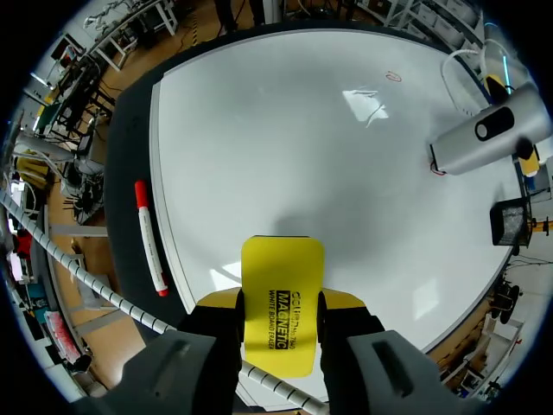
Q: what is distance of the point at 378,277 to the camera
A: 16.6 centimetres
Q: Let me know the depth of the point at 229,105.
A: 19.2 centimetres
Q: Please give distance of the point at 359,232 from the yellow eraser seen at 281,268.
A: 11.0 centimetres
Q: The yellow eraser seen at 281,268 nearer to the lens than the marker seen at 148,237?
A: yes
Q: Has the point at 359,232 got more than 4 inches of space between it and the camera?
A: yes
